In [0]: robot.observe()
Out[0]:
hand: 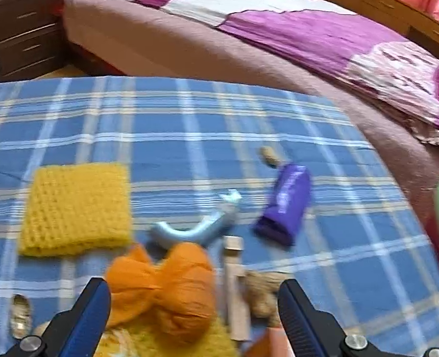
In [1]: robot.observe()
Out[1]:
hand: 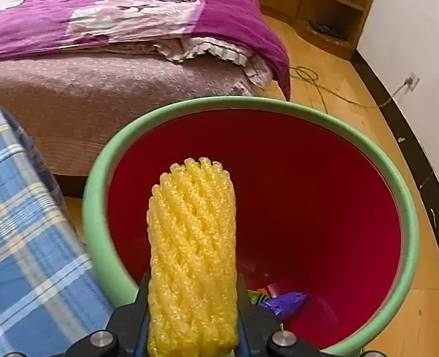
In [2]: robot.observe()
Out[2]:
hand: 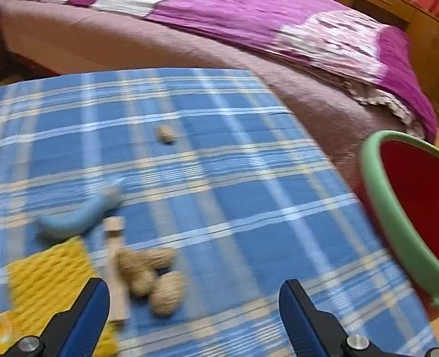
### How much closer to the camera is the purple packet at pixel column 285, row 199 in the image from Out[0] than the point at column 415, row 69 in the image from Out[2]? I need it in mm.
1996 mm

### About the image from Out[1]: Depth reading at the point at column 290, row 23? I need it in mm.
Approx. 2365 mm

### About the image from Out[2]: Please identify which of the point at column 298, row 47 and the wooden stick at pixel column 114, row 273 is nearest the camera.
The wooden stick at pixel column 114, row 273

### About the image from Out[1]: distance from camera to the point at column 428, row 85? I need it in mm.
Approx. 1159 mm

